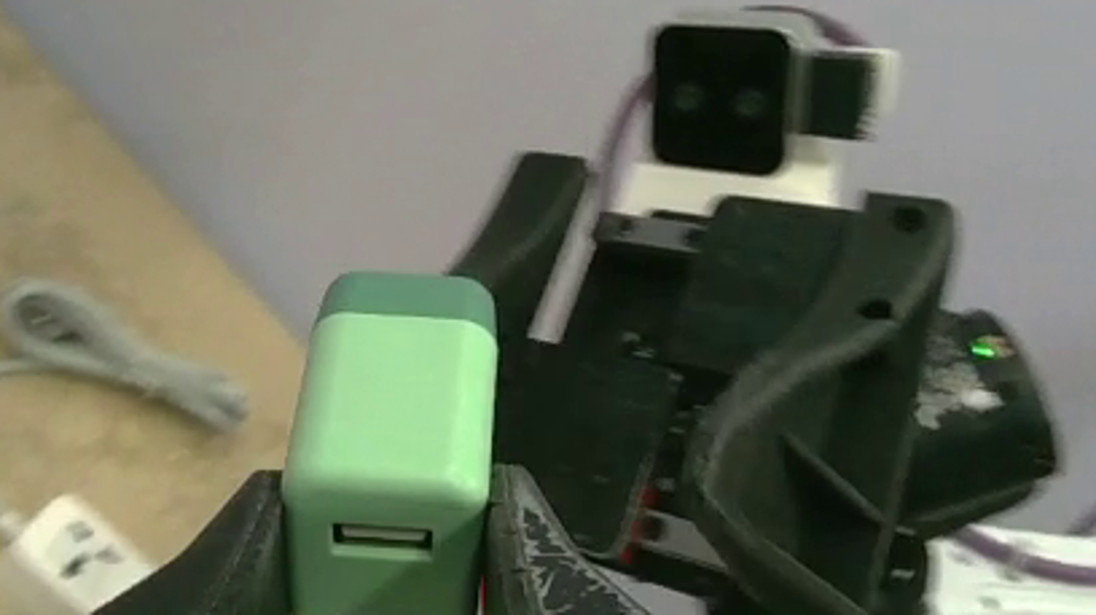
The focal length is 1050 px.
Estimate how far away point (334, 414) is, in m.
0.13
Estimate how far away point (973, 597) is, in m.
0.39
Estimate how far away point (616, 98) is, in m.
0.72
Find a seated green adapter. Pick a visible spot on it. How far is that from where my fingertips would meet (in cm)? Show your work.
Where the fingertips would meet: pixel (393, 491), depth ~ 14.8 cm
Seated green adapter: pixel (388, 479), depth ~ 12.6 cm
Ahead = object depth - fingertip depth = 12.6 - 14.8 = -2.2 cm
Right of the fingertips ~ 0.1 cm
Down from the fingertips ~ -0.5 cm
Straight-line distance = sqrt(ahead**2 + right**2 + down**2) = sqrt((-2.2)**2 + 0.1**2 + (-0.5)**2) = 2.3 cm
